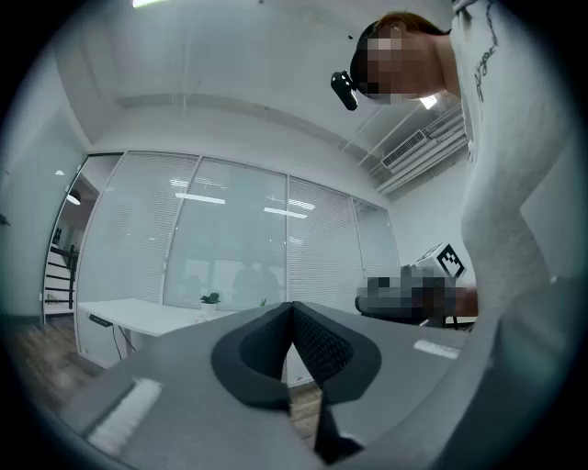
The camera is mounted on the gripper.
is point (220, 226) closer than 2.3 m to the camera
Yes
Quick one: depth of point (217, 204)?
The depth is 121.9 cm.
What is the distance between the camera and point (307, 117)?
The camera is 175.4 cm from point (307, 117).
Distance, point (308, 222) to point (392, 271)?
About 167.6 cm apart.
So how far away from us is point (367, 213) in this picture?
Depth: 211.9 cm.
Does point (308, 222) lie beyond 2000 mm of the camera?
No
